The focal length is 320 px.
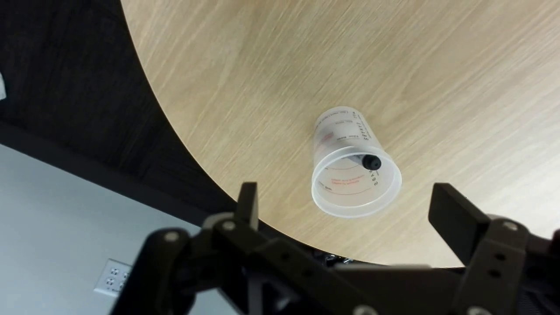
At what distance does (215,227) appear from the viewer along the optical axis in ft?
0.371

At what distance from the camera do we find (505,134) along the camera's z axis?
1.391ft

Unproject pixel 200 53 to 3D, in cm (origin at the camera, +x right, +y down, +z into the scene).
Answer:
(-8.9, -11.4, 34.8)

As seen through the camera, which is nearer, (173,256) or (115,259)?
(173,256)

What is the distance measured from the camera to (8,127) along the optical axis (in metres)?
1.201

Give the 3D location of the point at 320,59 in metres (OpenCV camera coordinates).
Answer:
(0.042, -0.110, 0.356)

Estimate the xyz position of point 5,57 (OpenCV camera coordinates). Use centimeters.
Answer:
(-91.4, -33.3, 105.9)

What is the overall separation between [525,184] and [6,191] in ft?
4.608

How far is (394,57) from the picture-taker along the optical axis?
35.7 centimetres

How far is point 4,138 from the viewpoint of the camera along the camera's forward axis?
1.169 metres

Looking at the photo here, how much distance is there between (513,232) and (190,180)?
134.9 cm

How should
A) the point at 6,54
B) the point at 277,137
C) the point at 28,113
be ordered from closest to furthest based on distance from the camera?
1. the point at 277,137
2. the point at 6,54
3. the point at 28,113

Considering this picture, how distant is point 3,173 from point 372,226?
1231mm

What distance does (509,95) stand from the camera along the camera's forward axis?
0.389 m

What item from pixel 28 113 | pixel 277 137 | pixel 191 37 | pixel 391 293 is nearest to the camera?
pixel 391 293

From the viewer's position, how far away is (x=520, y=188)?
19.06 inches

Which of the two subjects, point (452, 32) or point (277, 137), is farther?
point (277, 137)

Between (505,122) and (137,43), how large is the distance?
45.2 centimetres

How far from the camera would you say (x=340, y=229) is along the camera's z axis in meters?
0.527

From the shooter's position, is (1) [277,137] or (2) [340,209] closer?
(2) [340,209]

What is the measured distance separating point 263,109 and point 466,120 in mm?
258

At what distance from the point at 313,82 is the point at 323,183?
0.385ft

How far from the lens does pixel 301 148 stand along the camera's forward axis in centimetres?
42.9
